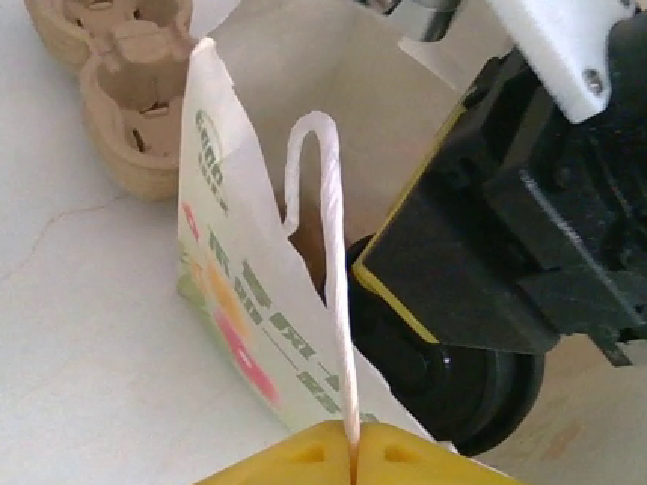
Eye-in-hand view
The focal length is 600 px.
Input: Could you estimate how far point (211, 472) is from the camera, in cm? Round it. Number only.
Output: 38
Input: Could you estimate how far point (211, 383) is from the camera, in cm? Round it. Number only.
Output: 40
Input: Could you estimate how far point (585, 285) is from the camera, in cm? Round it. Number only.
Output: 12
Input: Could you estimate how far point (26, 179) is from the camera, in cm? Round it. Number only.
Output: 42
